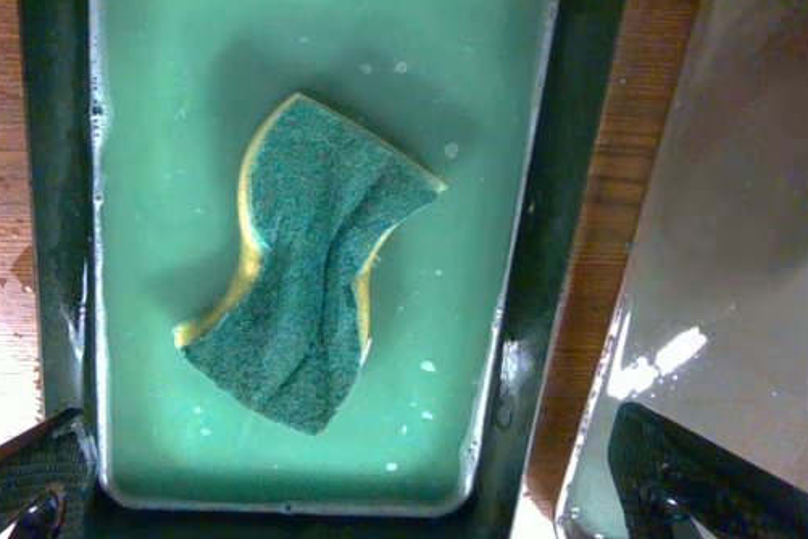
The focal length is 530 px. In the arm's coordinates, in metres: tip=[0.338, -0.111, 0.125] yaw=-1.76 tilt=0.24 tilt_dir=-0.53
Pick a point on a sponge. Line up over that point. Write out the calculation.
Sponge: pixel (299, 265)
Going straight down, the gripper lands at: (332, 270)
Offset right in the image ≈ -0.013 m
Offset up in the image ≈ 0.002 m
Image right, in the arm's axes = (cos(yaw), sin(yaw)) = (cos(-1.76), sin(-1.76)) = (-0.188, -0.982)
Image up, in the arm's axes = (-sin(yaw), cos(yaw)) = (0.982, -0.188)
Move = offset right × image right + offset up × image up = -0.013 × (-0.188, -0.982) + 0.002 × (0.982, -0.188) = (0.004, 0.012) m
New position = tip + move = (0.338, -0.111) + (0.004, 0.012) = (0.342, -0.099) m
Distance to move = √(0.004² + 0.012²) = 0.013 m
Lined up before moving (within 0.02 m)? 0.013 < 0.02, so yes
